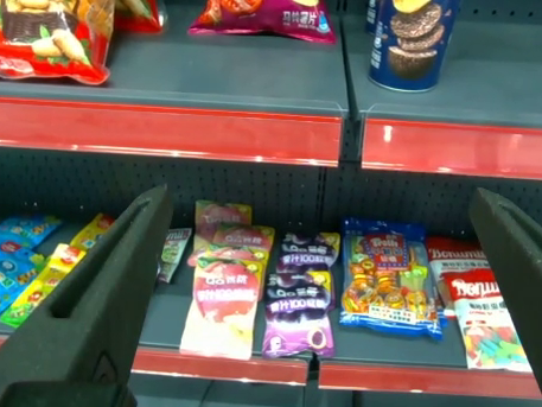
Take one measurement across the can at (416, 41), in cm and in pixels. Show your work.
Actual size ≈ 6.1 cm
Opposite edges: (375, 35), (446, 47)
Apparent size = √((446 − 375)² + (47 − 35)²) = 72 px
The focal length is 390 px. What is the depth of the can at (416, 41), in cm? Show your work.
Depth = focal length × actual size / apparent size = 390 × 6.1 / 72 = 33.0 cm
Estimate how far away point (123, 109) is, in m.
0.308
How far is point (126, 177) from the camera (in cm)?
73.2
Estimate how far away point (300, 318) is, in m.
0.621
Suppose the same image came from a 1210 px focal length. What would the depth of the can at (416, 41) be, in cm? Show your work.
Depth = focal length × actual size / apparent size = 1210 × 6.1 / 72 = 102.5 cm
